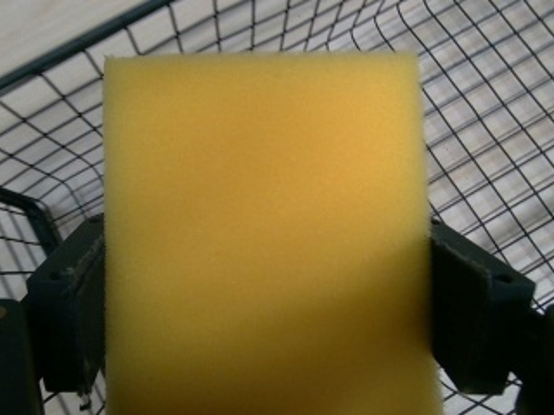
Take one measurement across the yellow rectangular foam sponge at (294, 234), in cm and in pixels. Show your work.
True size ≈ 6.6 cm
Opposite edges: (106, 236), (427, 233)
Size in the image = √((427 - 106)² + (236 - 233)²) = 321 px
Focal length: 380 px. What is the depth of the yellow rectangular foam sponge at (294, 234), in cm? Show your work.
Distance = focal length × true size / size in the image = 380 × 6.6 / 321 = 7.8 cm
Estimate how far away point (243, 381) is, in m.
0.07
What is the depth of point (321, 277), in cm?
7.5
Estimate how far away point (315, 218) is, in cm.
7.6
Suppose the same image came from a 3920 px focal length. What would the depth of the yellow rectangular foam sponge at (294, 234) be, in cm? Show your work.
Distance = focal length × true size / size in the image = 3920 × 6.6 / 321 = 80.6 cm
